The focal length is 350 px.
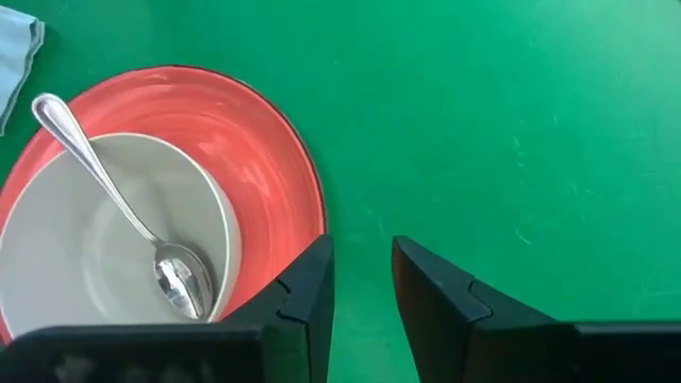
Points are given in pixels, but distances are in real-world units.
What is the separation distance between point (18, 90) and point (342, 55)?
0.997ft

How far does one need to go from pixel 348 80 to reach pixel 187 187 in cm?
15.6

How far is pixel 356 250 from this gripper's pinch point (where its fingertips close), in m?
0.158

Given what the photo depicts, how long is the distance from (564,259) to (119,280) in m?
0.337

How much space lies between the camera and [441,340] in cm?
7.2

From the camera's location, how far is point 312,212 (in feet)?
0.829

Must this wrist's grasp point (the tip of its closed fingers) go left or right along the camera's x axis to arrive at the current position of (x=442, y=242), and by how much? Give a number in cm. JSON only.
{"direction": "right", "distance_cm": 6.6}

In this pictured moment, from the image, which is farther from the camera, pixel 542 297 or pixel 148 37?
pixel 148 37

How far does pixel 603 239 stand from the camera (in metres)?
0.246

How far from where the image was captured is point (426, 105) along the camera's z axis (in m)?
0.277

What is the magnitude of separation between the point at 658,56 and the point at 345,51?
0.241 m

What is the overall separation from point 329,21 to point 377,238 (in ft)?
0.622

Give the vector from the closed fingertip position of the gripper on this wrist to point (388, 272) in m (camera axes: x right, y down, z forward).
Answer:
(0.027, 0.042, 0.151)

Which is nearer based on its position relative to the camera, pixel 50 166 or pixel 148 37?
pixel 50 166

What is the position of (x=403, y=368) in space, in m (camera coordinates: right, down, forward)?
(0.046, 0.127, 0.248)

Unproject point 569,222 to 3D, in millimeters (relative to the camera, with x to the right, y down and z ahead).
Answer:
(168, 23, 251)

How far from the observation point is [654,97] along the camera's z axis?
0.258m

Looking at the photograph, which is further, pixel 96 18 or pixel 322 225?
pixel 96 18

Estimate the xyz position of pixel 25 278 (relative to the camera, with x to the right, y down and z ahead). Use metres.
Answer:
(-0.218, 0.060, 0.239)

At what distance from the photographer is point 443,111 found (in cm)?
27.5

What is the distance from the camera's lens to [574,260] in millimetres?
247

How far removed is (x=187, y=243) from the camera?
0.895 feet

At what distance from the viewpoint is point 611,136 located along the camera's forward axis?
25.7 cm

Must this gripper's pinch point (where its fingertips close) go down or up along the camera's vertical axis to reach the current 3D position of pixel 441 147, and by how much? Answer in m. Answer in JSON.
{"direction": "up", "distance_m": 0.053}

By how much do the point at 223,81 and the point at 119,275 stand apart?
6.86 inches
